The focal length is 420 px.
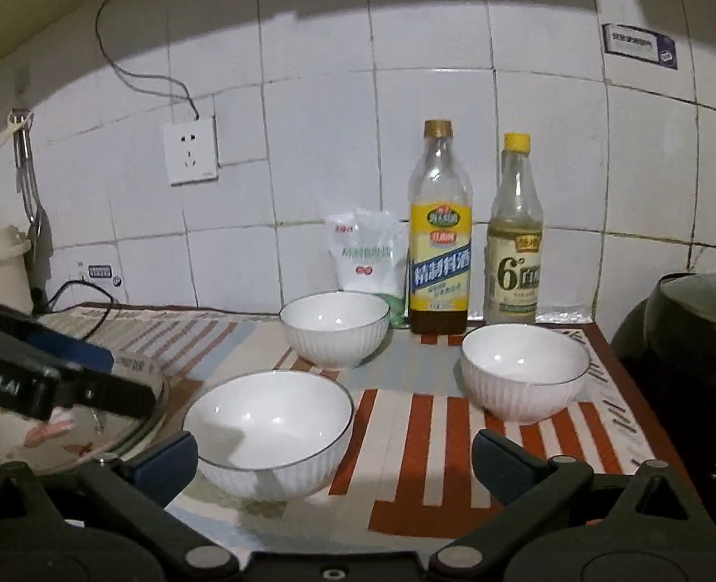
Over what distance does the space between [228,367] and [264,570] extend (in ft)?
1.440

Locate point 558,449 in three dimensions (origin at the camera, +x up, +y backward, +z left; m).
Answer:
(-0.125, -0.305, -0.168)

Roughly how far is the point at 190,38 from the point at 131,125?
0.171 metres

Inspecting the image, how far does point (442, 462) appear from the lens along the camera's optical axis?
0.996ft

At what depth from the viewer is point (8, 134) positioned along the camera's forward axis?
1.907 feet

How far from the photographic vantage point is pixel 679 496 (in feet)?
0.200

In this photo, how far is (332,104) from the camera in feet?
1.727

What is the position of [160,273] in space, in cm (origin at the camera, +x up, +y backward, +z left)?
(3.5, -65.8, 32.8)

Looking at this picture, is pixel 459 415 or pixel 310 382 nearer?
pixel 310 382

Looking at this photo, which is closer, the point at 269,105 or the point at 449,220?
the point at 449,220

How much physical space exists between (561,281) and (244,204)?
45.8 cm

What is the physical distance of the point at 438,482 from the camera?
283 mm

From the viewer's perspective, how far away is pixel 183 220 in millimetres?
620

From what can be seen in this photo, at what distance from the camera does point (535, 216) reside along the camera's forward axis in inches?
18.33

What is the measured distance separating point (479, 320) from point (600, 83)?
371mm

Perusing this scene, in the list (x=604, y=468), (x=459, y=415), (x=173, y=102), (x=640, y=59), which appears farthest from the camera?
(x=173, y=102)

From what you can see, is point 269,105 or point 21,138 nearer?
point 269,105

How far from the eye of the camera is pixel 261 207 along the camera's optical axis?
59.0 centimetres

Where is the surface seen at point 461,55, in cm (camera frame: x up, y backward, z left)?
(30.2, -47.4, -13.3)

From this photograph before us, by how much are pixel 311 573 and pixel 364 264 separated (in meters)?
0.508

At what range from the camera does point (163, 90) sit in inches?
21.83

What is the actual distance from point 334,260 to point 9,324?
0.426 metres

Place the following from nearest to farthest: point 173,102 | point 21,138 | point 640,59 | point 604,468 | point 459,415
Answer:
point 604,468 < point 459,415 < point 640,59 < point 173,102 < point 21,138
